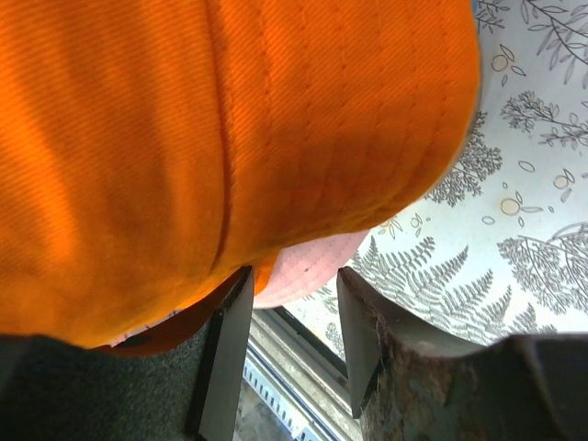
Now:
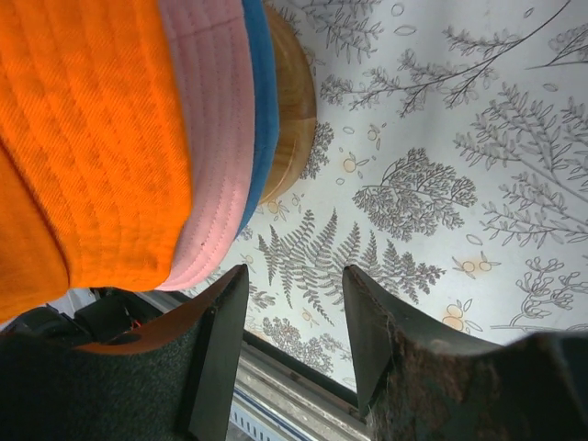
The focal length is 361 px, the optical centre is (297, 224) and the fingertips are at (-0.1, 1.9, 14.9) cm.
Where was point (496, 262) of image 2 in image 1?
out of view
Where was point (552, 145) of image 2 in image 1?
out of view
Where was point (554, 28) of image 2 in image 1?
out of view
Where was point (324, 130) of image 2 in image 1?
[489, 157]
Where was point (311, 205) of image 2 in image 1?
[436, 233]
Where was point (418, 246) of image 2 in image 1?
[571, 324]
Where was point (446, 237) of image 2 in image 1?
out of view
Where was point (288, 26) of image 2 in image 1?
[488, 12]
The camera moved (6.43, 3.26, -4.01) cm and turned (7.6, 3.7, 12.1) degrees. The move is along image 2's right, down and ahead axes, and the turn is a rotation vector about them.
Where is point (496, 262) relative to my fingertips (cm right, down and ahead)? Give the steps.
Same point in image 1: out of view, so can't triangulate
Estimated depth ≈ 20.1 cm
Right of the camera = (x - centre x) × depth / focal length = (496 - 297) × 20.1 / 361 = 11.1 cm
Down from the camera = (y - centre y) × depth / focal length = (262 - 224) × 20.1 / 361 = 2.1 cm
From the fingertips = (right, down, depth) - fingertips = (11.1, 2.1, 20.1) - (-0.1, 1.9, 14.9) = (11.2, 0.2, 5.2) cm
Would the fingertips close on that exact spot? no
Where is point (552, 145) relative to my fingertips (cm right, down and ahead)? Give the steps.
Same point in image 1: out of view, so can't triangulate
Estimated depth ≈ 16.8 cm
Right of the camera ≈ 12.1 cm
Down from the camera ≈ -3.7 cm
From the fingertips = (right, down, depth) - fingertips = (12.1, -3.7, 16.8) - (-0.1, 1.9, 14.9) = (12.2, -5.6, 1.9) cm
Would the fingertips close on that exact spot? no
